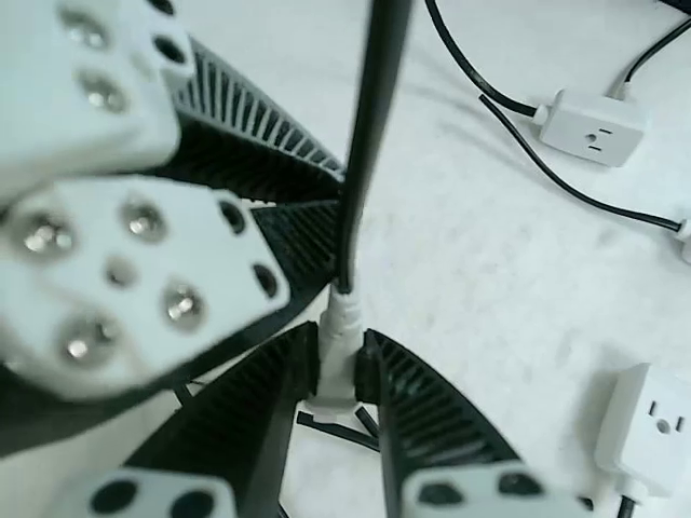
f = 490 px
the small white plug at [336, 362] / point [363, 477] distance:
117 millimetres
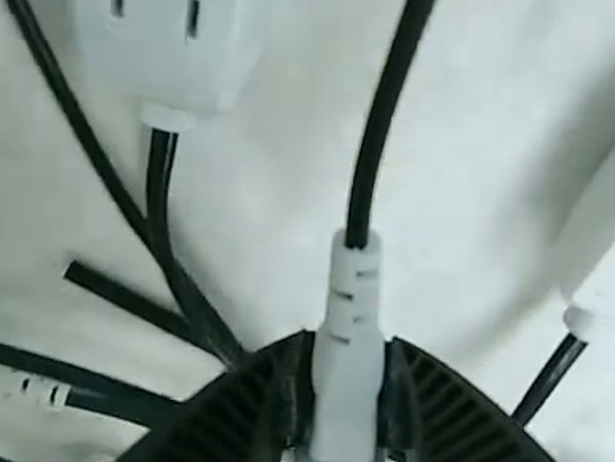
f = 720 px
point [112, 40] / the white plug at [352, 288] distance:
57 millimetres
